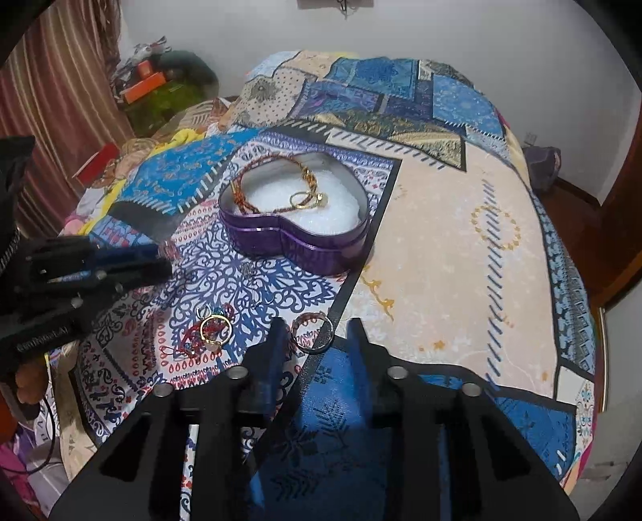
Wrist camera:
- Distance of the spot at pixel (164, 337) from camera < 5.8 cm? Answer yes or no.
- no
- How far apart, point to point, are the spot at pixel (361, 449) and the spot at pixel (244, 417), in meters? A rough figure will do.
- roughly 0.05 m
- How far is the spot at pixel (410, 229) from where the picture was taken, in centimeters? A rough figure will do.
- roughly 18 cm
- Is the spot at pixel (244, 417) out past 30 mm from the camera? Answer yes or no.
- yes
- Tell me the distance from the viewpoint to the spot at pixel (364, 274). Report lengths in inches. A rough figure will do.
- roughly 6 in
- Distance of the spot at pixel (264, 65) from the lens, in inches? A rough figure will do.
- roughly 22 in
